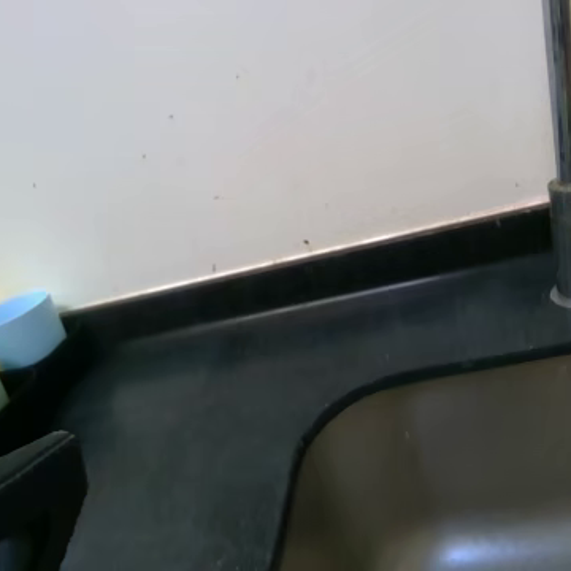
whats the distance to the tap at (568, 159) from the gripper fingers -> The separation between the fingertips and the tap at (568, 159) measures 341 millimeters.
